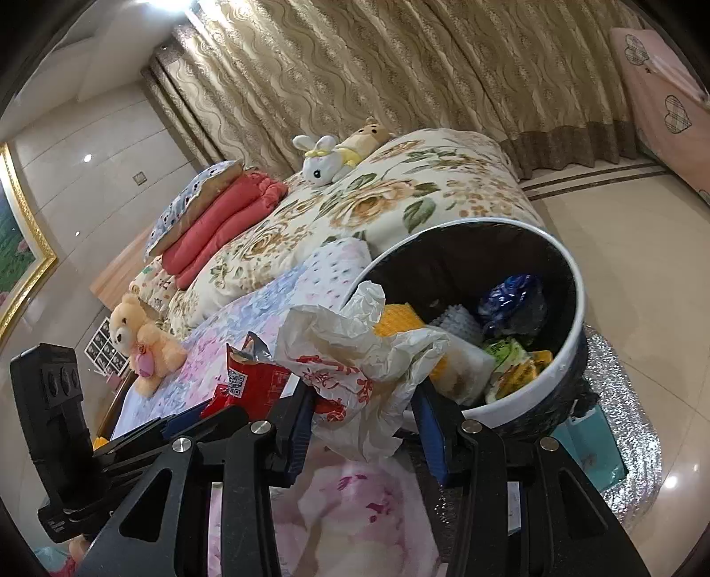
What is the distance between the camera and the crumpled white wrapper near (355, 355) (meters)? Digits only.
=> 0.091
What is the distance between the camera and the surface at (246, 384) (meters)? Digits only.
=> 0.161
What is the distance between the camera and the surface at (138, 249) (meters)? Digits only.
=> 1.148
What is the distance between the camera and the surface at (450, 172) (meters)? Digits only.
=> 0.442
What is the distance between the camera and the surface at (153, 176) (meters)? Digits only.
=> 1.322
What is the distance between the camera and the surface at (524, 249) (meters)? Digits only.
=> 0.214
